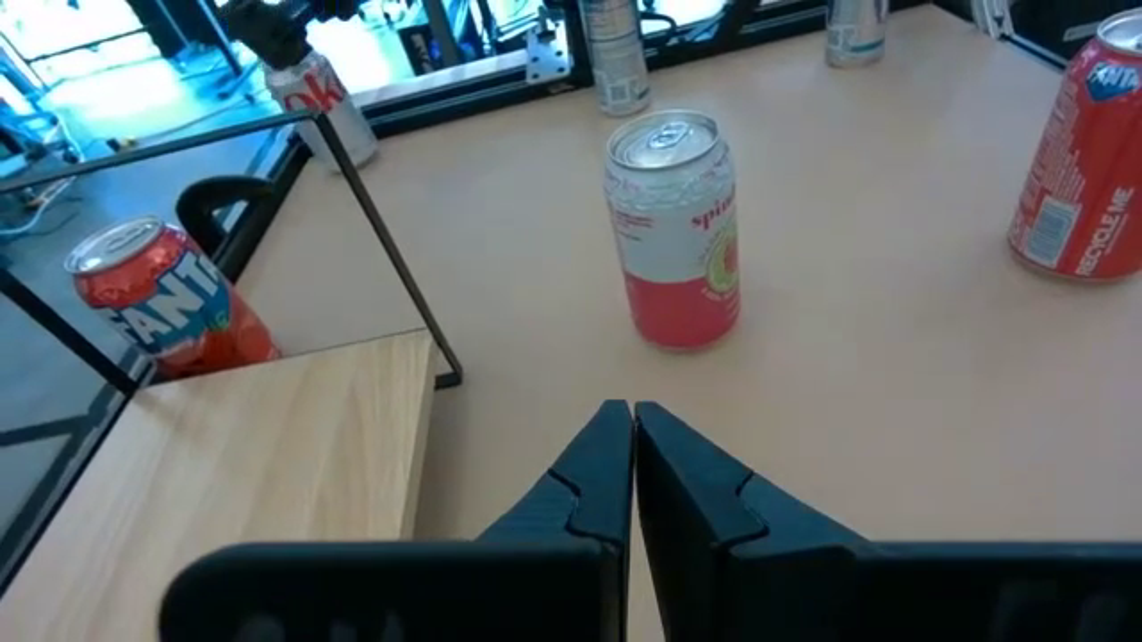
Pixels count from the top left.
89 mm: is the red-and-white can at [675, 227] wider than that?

no

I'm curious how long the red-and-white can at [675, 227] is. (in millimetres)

132 mm

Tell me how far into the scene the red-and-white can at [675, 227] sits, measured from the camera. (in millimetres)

277 mm

